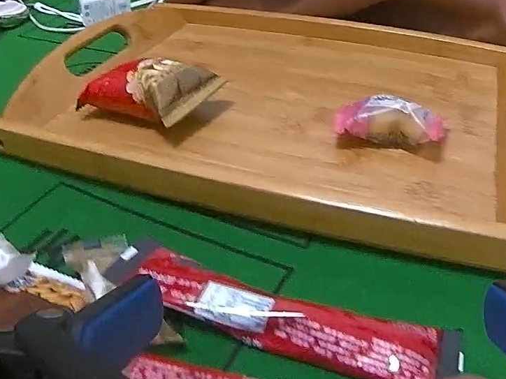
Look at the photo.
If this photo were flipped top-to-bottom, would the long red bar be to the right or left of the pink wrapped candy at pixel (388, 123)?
left

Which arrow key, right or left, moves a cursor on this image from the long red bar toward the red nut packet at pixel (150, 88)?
left

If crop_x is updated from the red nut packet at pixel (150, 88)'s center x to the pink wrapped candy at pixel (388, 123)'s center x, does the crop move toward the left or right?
right

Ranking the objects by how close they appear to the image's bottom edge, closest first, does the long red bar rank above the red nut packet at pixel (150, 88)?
yes

